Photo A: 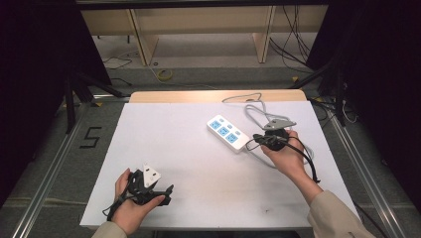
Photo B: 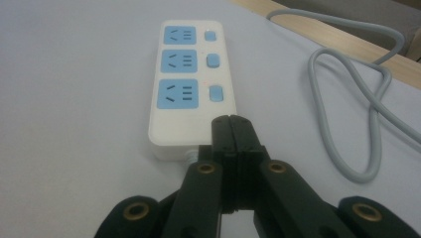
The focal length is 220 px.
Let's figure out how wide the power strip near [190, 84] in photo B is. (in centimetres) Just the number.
7.0
